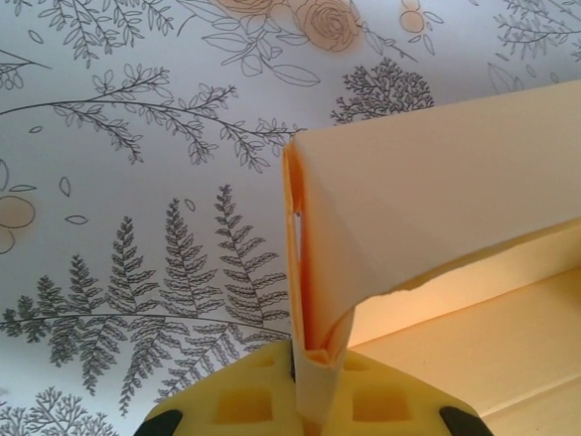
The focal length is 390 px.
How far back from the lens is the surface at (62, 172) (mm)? 138mm
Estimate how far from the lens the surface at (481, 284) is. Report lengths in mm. 148mm
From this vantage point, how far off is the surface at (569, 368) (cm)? 14.1cm
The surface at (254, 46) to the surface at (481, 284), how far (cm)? 13.3cm
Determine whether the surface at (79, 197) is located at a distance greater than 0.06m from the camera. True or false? True
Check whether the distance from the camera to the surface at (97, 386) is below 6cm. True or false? False
